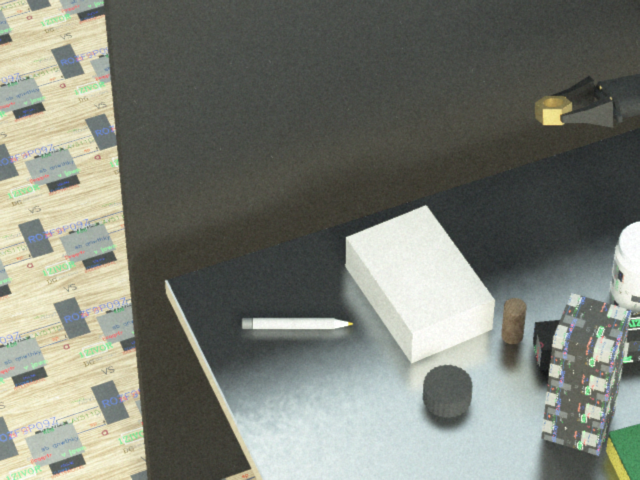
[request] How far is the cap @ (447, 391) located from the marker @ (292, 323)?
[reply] Roughly 22 centimetres
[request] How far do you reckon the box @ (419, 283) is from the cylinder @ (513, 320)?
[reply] Roughly 13 centimetres
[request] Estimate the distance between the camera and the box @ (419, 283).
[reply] Roughly 303 centimetres
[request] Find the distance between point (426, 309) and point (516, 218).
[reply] Roughly 24 centimetres
